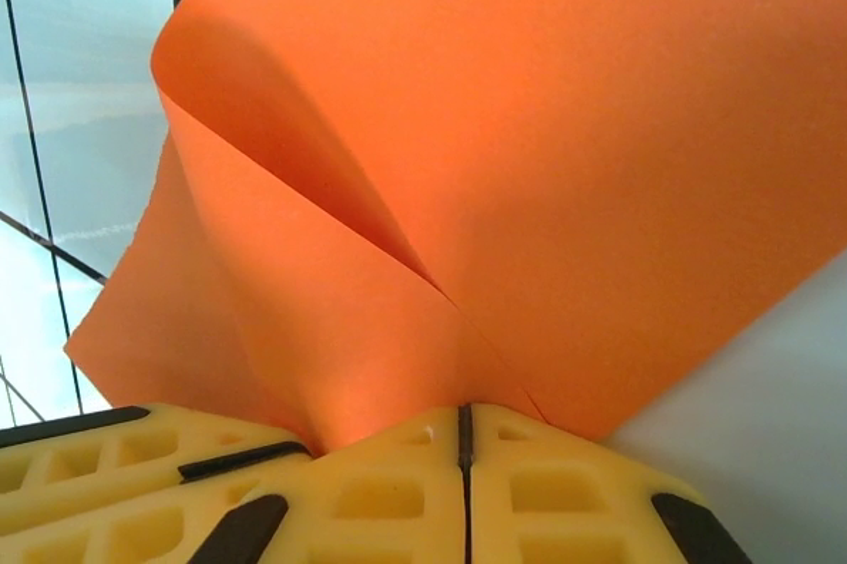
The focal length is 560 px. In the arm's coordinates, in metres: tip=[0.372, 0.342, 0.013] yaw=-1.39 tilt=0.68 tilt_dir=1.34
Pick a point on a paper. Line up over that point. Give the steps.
Paper: at (598, 94)
Going straight down, the gripper lands at: (474, 430)
Error right in the image ≈ 0.021 m
Error up in the image ≈ 0.054 m
Image right, in the arm's axes = (cos(yaw), sin(yaw)) = (cos(-1.39), sin(-1.39)) = (0.180, -0.984)
Image up, in the arm's axes = (-sin(yaw), cos(yaw)) = (0.984, 0.180)
Move = error right × image right + error up × image up = 0.021 × (0.180, -0.984) + 0.054 × (0.984, 0.180) = (0.057, -0.011) m
New position = tip + move = (0.372, 0.342) + (0.057, -0.011) = (0.429, 0.331) m
Length of the move = √(0.057² + (-0.011)²) = 0.058 m
Lined up before moving (within 0.02 m)? 0.058 ≥ 0.02, so no
